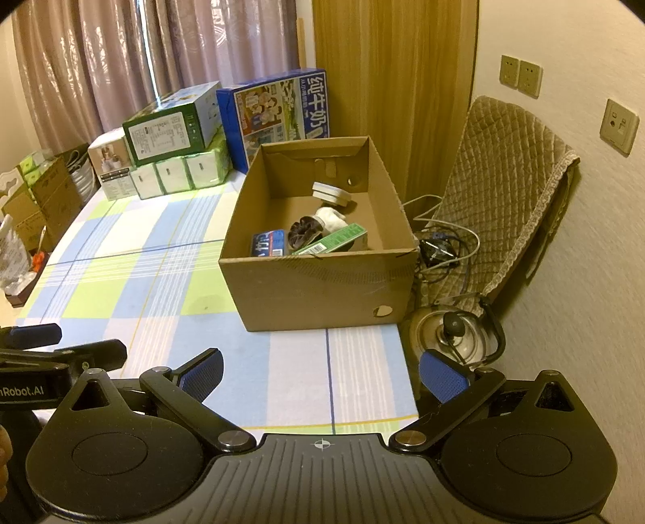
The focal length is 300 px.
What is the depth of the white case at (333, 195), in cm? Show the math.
Physical span: about 8.0 cm
Opposite edges: (312, 188), (351, 201)
Span in the image = sqrt((351 - 312)^2 + (201 - 188)^2) = 41 px
Distance = focal length * physical span / span in the image = 300 * 8.0 / 41 = 58.5 cm
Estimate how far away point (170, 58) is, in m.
1.134
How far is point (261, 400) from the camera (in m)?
0.333
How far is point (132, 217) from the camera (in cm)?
64.0
